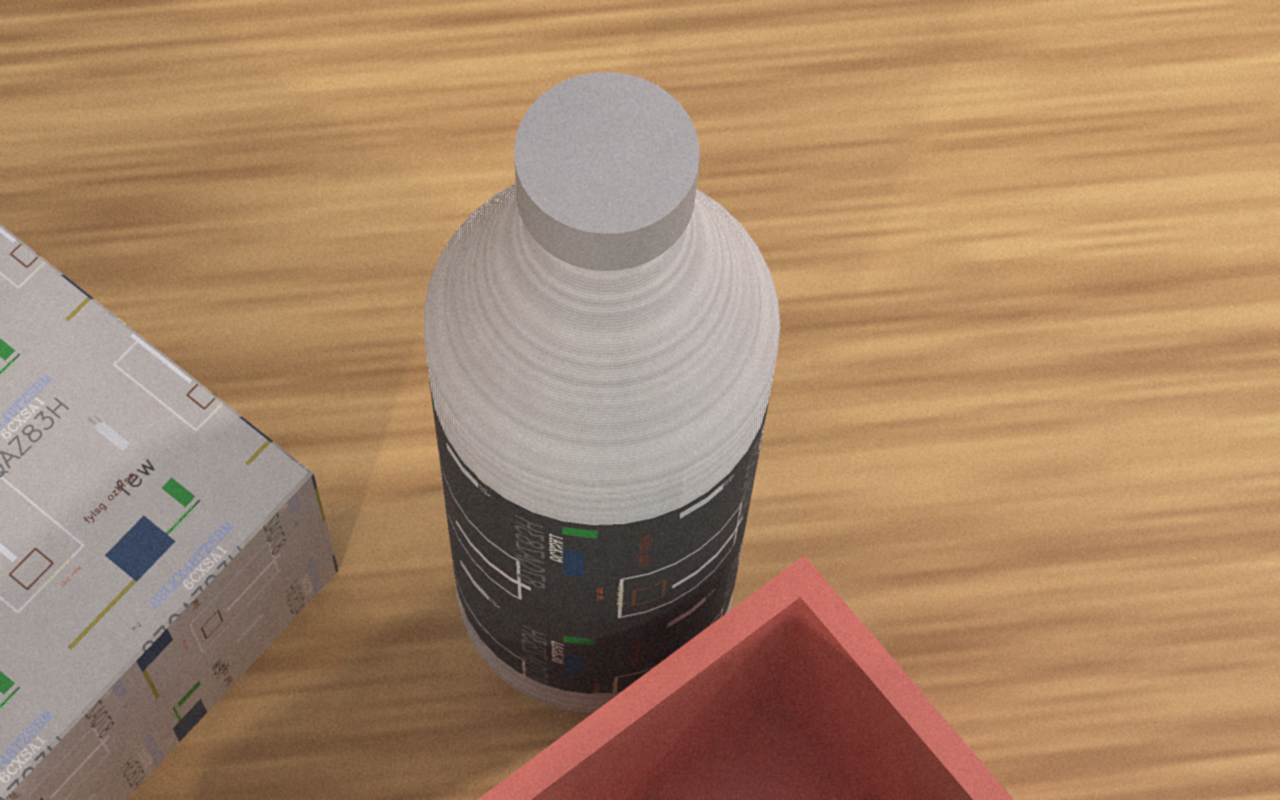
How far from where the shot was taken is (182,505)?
51.2 centimetres

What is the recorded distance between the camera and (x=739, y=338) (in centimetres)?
42.9

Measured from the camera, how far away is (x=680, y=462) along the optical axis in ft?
1.42

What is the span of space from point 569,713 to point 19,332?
15.2 cm

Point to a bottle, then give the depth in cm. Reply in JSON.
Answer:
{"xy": [598, 395], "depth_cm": 41.8}

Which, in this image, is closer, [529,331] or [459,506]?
[529,331]

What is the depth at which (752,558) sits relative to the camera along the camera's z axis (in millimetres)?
578

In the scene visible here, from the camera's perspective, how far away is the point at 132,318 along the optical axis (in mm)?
599

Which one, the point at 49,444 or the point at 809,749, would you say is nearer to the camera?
the point at 49,444

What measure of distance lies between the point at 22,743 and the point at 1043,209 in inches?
11.37

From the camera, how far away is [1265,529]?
584 mm

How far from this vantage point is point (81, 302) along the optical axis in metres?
0.53

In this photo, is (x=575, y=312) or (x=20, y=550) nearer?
(x=575, y=312)

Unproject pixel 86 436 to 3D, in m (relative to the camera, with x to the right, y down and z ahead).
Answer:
(-0.119, 0.008, 0.518)

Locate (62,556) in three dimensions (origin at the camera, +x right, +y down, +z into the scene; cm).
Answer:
(-12.2, 3.3, 50.7)

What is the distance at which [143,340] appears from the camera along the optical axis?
20.79 inches

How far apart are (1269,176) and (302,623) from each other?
273mm

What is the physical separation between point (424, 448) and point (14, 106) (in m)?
0.14
